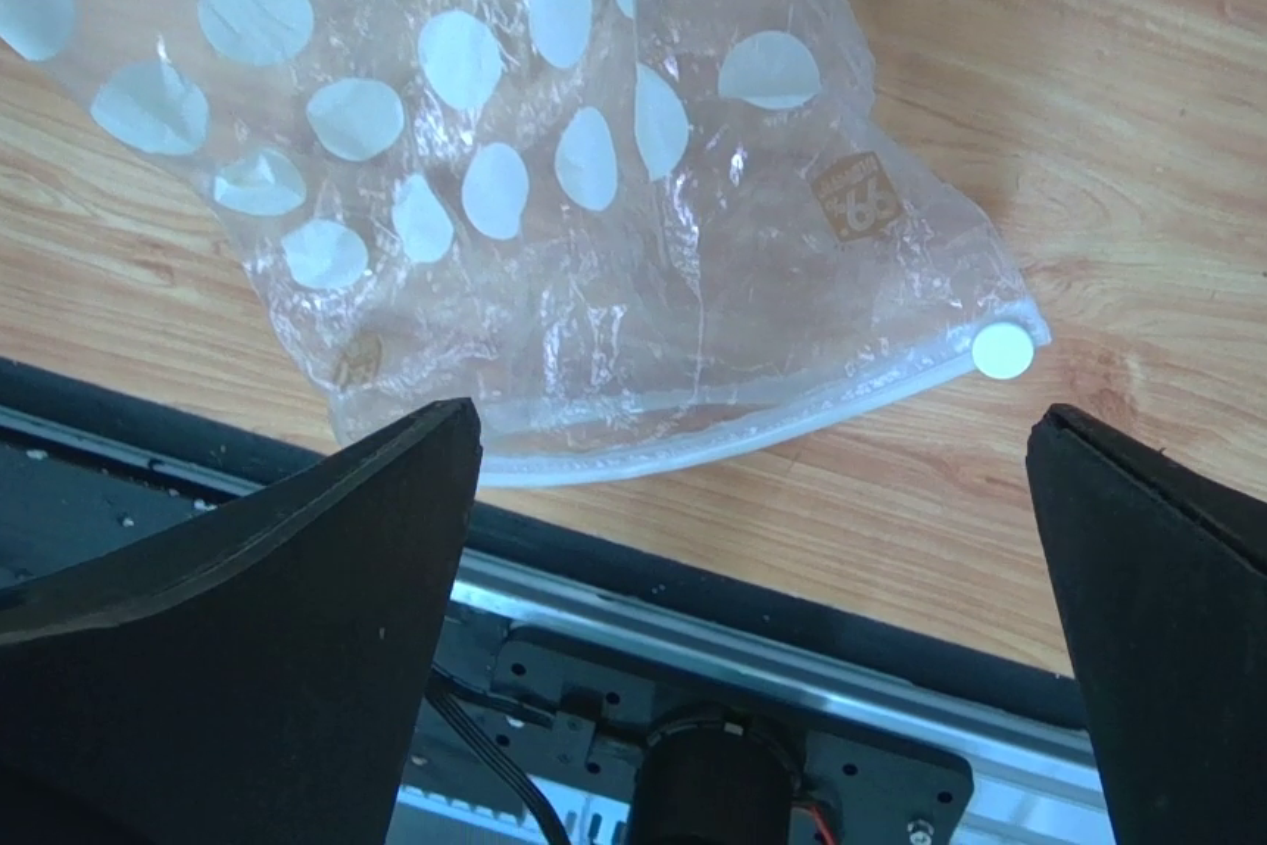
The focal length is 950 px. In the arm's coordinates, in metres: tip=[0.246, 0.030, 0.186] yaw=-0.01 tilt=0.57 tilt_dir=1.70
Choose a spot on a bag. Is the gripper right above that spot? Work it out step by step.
Bag: pixel (445, 11)
Going straight down, the gripper lands at: (800, 197)
Error right in the picture ≈ -0.103 m
Error up in the picture ≈ 0.061 m
Picture right, in the arm's axes = (cos(yaw), sin(yaw)) = (cos(-0.01), sin(-0.01)) = (1.000, -0.010)
Picture up, in the arm's axes = (-sin(yaw), cos(yaw)) = (0.010, 1.000)
Move = error right × picture right + error up × picture up = -0.103 × (1.000, -0.010) + 0.061 × (0.010, 1.000) = (-0.102, 0.062) m
Target = tip + move = (0.246, 0.030) + (-0.102, 0.062) = (0.144, 0.092) m
Distance to move = √((-0.102)² + 0.062²) = 0.119 m
Lined up (within 0.02 m)? 0.119 ≥ 0.02, so no
